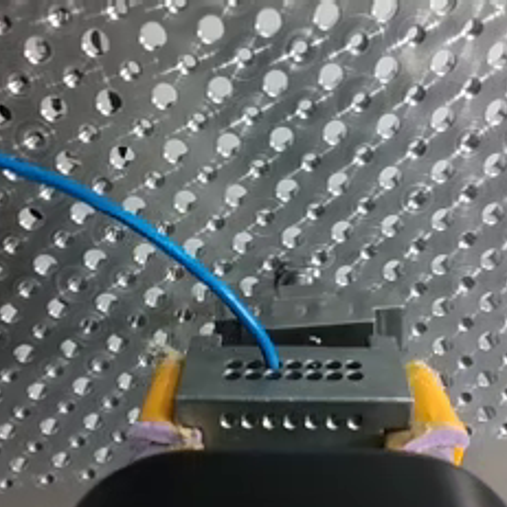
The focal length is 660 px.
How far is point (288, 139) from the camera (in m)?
0.247
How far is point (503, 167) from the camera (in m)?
0.254
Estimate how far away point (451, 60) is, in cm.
23.6
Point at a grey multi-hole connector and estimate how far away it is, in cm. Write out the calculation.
Pixel: (325, 402)
Edges: (178, 391), (409, 391)
Size in the image = 409 - 178 = 231 px
Actual size: about 4.4 cm
Depth = focal length * actual size / size in the image = 660 * 4.4 / 231 = 12.6 cm
